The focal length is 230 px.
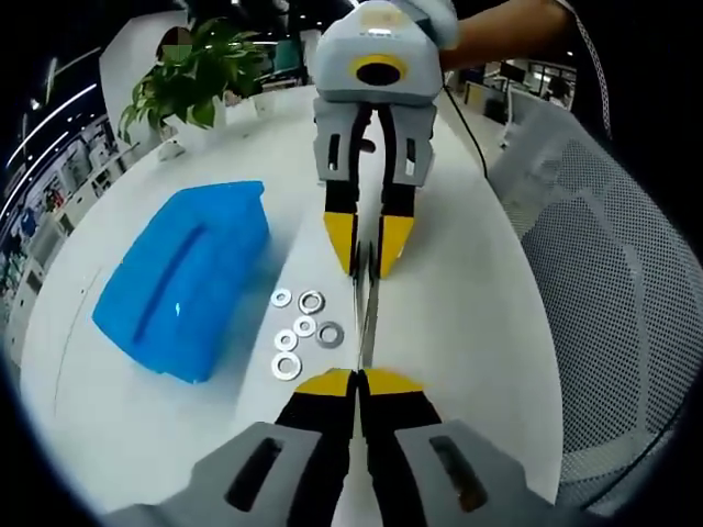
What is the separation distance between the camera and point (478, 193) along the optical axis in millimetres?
257

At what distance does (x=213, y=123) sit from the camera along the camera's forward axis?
364mm

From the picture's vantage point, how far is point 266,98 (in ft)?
1.667

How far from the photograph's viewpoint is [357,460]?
0.309 ft

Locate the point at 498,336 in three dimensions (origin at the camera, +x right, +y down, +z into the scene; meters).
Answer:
(0.102, 0.052, 0.139)

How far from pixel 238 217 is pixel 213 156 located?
375 millimetres

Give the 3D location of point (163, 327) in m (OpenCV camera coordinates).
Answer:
(-0.166, 0.054, 0.141)

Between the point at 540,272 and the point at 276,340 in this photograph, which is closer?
the point at 276,340

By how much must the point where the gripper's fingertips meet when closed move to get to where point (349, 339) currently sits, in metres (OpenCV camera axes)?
(-0.008, -0.009, 0.030)

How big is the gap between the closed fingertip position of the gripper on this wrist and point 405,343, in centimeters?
4.0

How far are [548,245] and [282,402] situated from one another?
0.312m

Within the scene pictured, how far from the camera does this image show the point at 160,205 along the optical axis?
0.278 m

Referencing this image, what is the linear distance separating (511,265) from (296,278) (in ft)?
0.630

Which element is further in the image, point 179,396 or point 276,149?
point 276,149

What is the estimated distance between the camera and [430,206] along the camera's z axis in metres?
0.236

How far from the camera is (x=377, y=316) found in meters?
0.156

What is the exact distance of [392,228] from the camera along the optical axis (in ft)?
0.512

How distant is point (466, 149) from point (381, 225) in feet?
1.082

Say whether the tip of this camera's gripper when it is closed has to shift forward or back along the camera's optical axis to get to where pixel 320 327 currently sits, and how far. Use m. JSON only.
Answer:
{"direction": "forward", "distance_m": 0.034}

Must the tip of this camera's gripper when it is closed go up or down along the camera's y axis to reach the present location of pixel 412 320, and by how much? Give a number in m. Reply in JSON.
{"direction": "up", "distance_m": 0.020}

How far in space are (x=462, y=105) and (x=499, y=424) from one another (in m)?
5.718

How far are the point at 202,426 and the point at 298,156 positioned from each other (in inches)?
14.39

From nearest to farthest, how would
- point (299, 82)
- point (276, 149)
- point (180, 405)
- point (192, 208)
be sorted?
1. point (180, 405)
2. point (192, 208)
3. point (276, 149)
4. point (299, 82)

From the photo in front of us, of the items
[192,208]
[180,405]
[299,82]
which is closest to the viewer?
[180,405]

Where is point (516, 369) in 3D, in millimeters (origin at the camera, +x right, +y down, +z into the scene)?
(112, 73, 121)

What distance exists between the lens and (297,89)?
3.648ft
